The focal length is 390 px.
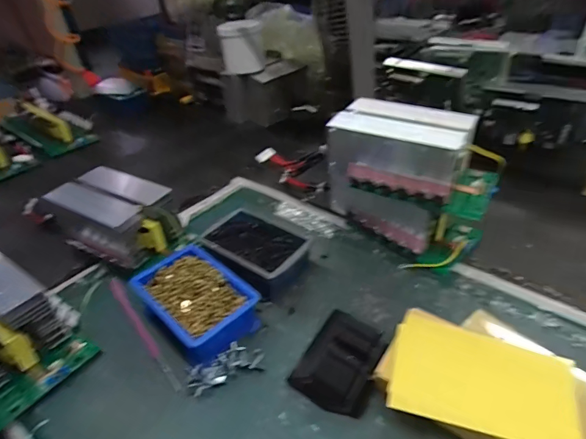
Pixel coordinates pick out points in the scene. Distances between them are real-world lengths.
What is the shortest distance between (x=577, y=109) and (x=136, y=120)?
96.5 centimetres

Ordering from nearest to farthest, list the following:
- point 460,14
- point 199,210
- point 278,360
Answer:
1. point 278,360
2. point 199,210
3. point 460,14

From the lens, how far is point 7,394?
0.424 m

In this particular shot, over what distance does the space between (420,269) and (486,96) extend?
1.391ft

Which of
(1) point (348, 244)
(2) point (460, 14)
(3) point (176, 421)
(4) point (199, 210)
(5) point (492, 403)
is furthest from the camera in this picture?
(2) point (460, 14)

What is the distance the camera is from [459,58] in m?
0.853

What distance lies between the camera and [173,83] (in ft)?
3.806

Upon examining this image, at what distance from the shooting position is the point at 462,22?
1690mm

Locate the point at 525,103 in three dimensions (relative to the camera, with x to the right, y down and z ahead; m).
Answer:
(0.433, -0.217, 0.735)

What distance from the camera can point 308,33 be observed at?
117.0 centimetres

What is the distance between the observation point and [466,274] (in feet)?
1.798

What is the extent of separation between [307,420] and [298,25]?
1.074 meters

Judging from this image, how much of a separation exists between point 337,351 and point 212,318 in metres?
0.149

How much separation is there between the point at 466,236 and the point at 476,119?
17.8 cm

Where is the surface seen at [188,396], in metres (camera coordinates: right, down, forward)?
(-0.113, 0.191, 0.427)

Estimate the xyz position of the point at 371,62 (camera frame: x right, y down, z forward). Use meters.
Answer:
(0.173, -0.346, 0.870)

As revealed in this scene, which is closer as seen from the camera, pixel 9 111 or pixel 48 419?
pixel 48 419

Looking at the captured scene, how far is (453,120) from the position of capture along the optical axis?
0.530 m

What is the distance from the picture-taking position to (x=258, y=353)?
0.458m

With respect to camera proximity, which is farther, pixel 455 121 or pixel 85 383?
pixel 455 121

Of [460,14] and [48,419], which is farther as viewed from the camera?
[460,14]

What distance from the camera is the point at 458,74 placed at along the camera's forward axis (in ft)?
2.643

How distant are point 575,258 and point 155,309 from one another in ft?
1.875
